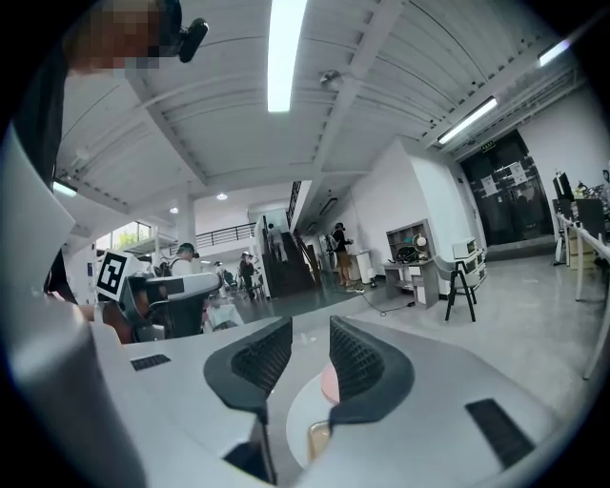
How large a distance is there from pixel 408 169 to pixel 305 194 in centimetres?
244.3

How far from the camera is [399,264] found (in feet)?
7.52

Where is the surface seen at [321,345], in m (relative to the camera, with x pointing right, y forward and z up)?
(0.205, 1.866, -1.429)

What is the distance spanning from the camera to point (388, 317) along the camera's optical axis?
6.736 feet

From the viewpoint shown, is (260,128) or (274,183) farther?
(274,183)

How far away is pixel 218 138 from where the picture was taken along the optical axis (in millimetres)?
1596

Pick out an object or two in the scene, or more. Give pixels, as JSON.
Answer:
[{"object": "container", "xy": [317, 437]}, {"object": "pink plate", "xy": [330, 383]}]

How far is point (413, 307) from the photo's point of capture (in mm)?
2074

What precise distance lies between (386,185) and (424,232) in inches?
51.44

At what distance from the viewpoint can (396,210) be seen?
102.90 inches

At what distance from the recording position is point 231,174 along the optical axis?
2.41 meters

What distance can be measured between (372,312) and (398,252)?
47.76 inches

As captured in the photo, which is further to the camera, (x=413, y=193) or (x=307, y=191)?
(x=307, y=191)

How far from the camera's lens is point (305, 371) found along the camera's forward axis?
1362 millimetres

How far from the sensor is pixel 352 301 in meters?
2.65

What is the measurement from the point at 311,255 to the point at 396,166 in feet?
11.04

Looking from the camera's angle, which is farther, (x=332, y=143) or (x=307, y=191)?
(x=307, y=191)

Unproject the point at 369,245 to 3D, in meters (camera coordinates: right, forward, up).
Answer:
(1.701, 3.812, 0.045)
